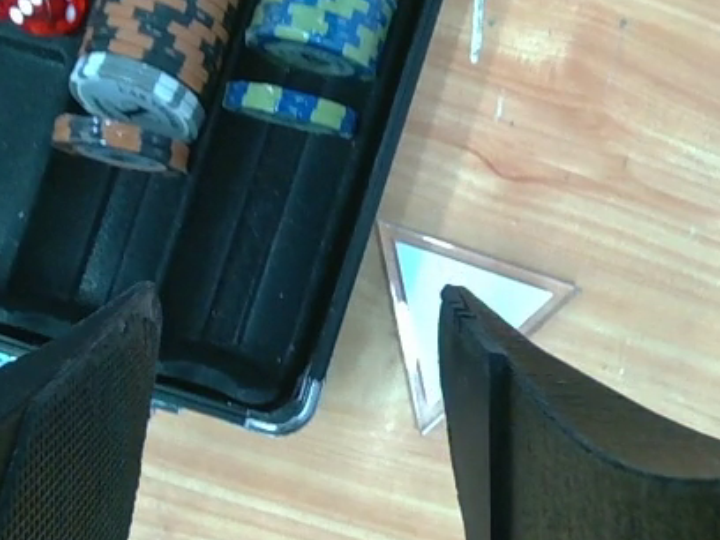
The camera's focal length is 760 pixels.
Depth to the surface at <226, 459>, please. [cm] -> Approximately 25.5 centimeters.
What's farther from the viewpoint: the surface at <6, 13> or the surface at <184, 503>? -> The surface at <184, 503>.
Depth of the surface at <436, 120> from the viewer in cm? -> Approximately 25.6 centimeters.
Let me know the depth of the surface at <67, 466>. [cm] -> Approximately 9.6 centimeters.
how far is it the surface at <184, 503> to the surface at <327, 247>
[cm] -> Approximately 10.0 centimeters.
